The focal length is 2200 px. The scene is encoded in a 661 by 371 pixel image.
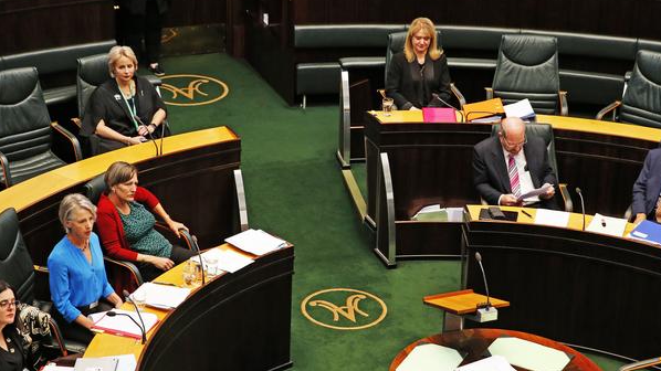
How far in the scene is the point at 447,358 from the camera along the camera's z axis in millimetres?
11229

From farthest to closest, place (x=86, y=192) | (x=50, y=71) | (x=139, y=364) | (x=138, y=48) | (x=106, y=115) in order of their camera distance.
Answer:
(x=138, y=48)
(x=50, y=71)
(x=106, y=115)
(x=86, y=192)
(x=139, y=364)

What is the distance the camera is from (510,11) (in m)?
20.3

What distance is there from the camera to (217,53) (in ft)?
78.0

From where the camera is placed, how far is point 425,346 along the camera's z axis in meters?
11.4

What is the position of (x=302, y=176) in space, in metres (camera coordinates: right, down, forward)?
(-0.23, -0.08, 18.25)

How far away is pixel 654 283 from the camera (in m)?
13.0

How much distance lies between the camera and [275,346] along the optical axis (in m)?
13.0

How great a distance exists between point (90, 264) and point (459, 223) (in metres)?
4.38

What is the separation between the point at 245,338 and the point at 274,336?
399 millimetres

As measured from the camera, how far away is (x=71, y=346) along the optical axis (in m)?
11.8

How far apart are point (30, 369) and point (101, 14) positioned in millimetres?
7967

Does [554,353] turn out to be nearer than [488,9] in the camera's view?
Yes

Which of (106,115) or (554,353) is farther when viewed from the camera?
(106,115)

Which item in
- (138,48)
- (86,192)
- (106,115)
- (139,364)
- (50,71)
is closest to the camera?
(139,364)

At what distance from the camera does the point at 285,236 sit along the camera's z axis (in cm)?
1634

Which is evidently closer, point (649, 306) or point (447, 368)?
point (447, 368)

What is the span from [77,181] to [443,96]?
4.99m

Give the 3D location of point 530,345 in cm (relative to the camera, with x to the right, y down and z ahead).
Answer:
(104, 84, 1154)

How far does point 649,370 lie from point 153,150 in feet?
11.6

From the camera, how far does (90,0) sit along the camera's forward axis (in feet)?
61.2

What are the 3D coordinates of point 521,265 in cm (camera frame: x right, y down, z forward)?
(117, 49, 1358)

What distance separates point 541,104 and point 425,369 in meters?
7.35
